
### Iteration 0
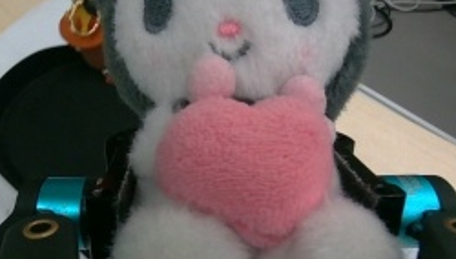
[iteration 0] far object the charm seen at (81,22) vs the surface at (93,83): The surface at (93,83).
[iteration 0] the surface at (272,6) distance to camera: 6.5 cm.

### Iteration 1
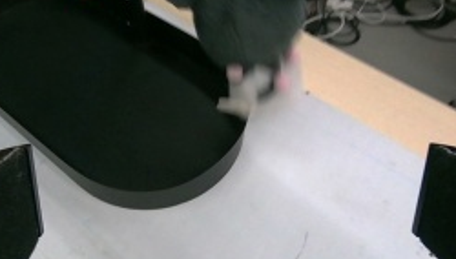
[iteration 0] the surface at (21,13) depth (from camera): 47.4 cm.

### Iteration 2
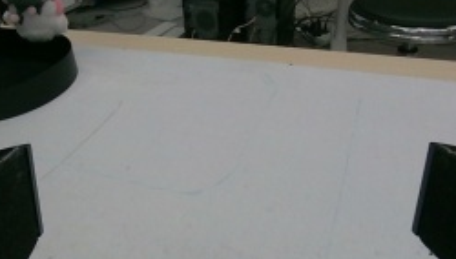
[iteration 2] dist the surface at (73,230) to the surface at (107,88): 18.5 cm.
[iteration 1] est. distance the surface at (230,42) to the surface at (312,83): 14.2 cm.
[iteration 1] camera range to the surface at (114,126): 31.7 cm.
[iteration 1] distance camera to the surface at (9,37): 37.2 cm.
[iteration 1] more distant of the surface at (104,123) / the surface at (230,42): The surface at (104,123).
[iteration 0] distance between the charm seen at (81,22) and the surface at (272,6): 21.7 cm.
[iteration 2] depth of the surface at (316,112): 33.2 cm.
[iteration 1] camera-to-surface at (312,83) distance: 38.5 cm.
